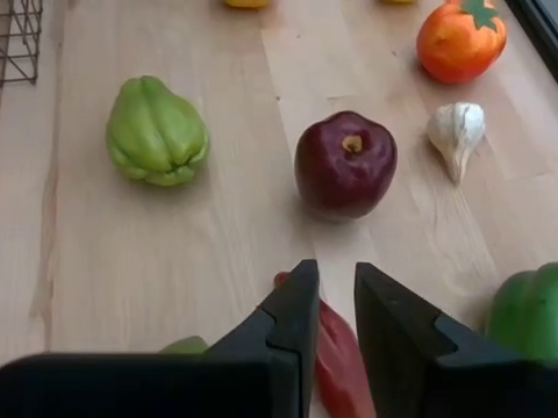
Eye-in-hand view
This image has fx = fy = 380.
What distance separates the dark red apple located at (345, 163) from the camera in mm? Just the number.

236

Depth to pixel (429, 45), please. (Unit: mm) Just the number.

344

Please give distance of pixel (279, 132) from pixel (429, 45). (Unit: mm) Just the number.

165

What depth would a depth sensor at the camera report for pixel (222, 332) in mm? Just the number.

262

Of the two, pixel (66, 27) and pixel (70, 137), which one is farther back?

pixel (66, 27)

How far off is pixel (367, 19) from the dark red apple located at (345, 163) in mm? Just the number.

258

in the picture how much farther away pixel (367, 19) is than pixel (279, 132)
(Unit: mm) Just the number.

72

